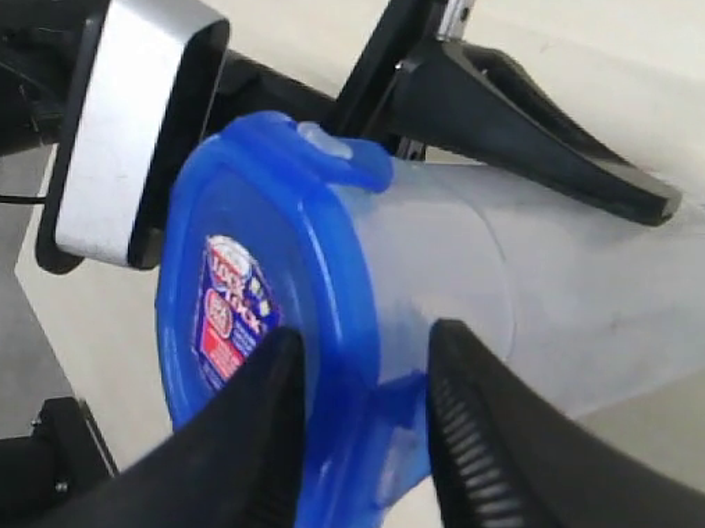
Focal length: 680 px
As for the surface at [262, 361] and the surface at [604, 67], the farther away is the surface at [604, 67].
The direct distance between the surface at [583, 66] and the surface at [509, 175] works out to 0.15 m.
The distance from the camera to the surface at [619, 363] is 0.16 m.
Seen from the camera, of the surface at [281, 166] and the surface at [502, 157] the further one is the surface at [502, 157].
